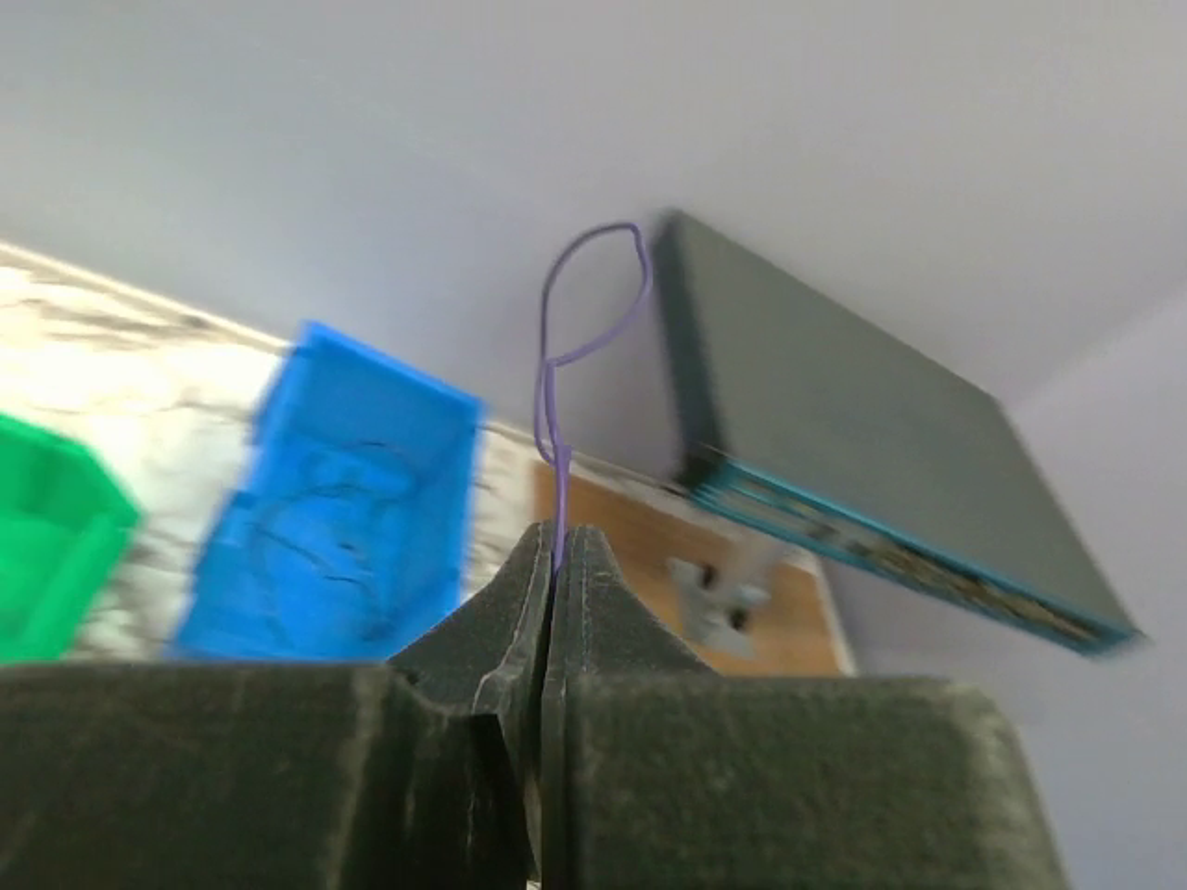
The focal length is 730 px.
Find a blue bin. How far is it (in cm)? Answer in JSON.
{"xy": [331, 560], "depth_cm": 55.3}
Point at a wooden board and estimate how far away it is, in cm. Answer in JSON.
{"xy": [789, 629], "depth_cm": 86.1}
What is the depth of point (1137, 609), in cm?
71.9
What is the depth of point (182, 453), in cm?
53.5
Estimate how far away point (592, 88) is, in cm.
51.7
